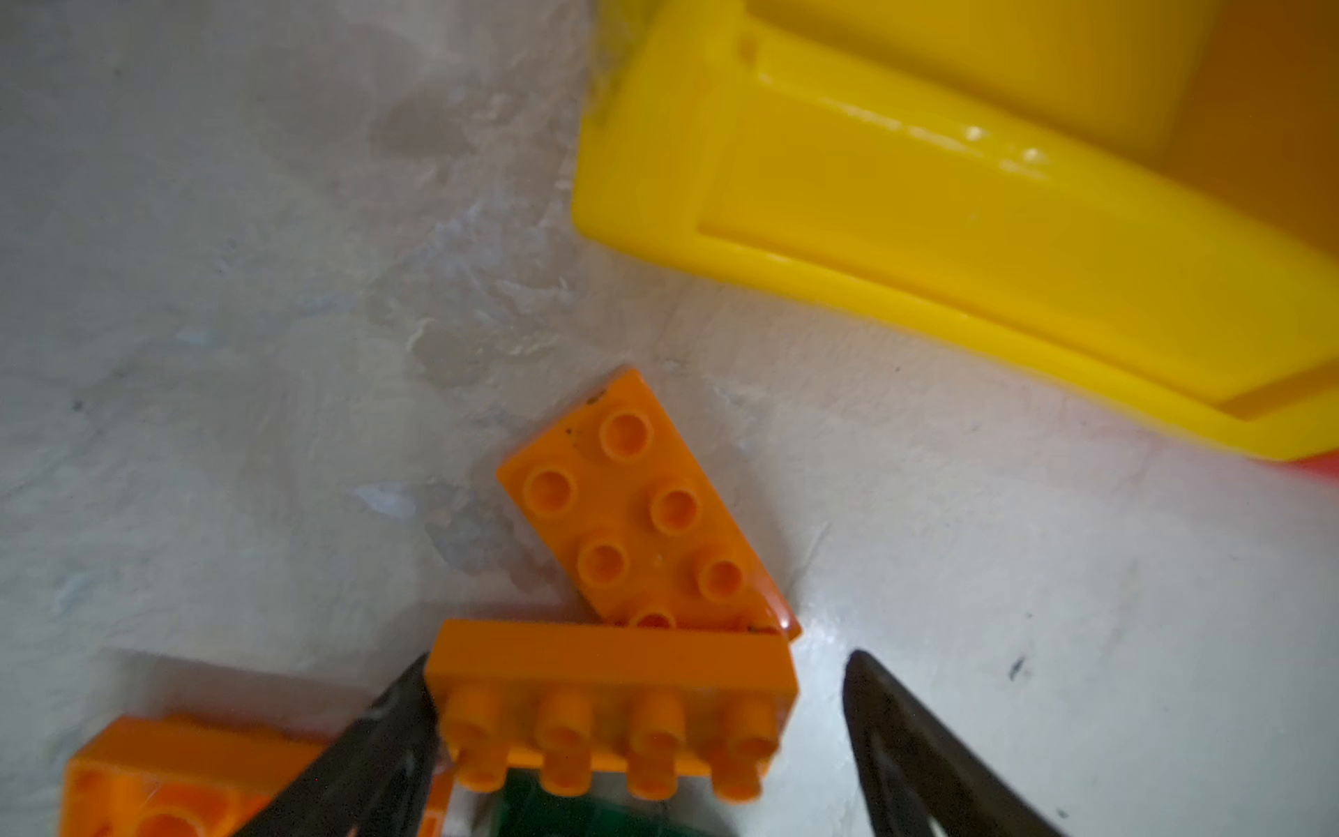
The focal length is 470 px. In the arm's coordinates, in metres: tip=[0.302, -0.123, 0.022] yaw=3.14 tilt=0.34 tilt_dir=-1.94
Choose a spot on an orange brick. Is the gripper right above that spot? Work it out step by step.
Orange brick: at (612, 674)
Going straight down, the gripper lands at: (640, 675)
Error right in the picture ≈ -0.007 m
Error up in the picture ≈ 0.008 m
Picture right, in the arm's axes = (cos(yaw), sin(yaw)) = (cos(3.14), sin(3.14)) = (-1.000, 0.002)
Picture up, in the arm's axes = (-sin(yaw), cos(yaw)) = (-0.002, -1.000)
Move = error right * picture right + error up * picture up = -0.007 * (-1.000, 0.002) + 0.008 * (-0.002, -1.000) = (0.007, -0.008) m
Goal = tip + move = (0.302, -0.123) + (0.007, -0.008) = (0.309, -0.131) m
Distance to move = sqrt(0.007^2 + (-0.008)^2) = 0.011 m
Lined up (within 0.02 m)? 0.011 < 0.02, so yes
